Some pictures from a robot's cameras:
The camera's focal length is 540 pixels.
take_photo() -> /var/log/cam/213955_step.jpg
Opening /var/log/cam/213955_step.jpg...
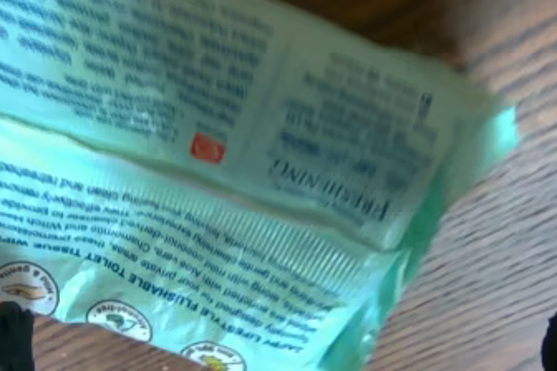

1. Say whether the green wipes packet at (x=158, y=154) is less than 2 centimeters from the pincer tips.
nope
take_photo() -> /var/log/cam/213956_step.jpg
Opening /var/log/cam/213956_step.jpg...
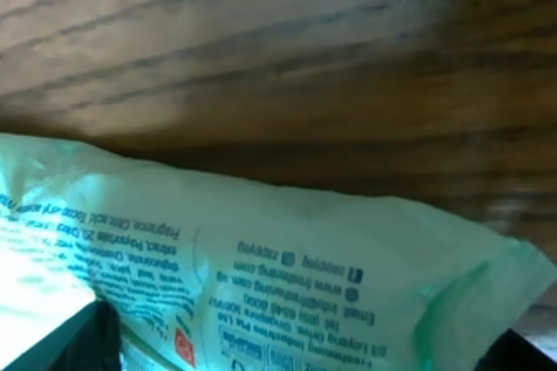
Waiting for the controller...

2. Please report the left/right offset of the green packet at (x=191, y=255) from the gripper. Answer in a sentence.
With respect to the gripper tips, the lateral displacement of the green packet at (x=191, y=255) is 1.7 centimeters left.
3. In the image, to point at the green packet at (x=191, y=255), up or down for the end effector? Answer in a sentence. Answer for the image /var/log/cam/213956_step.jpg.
For pointing at the green packet at (x=191, y=255), the required shift in the wrist image is up.
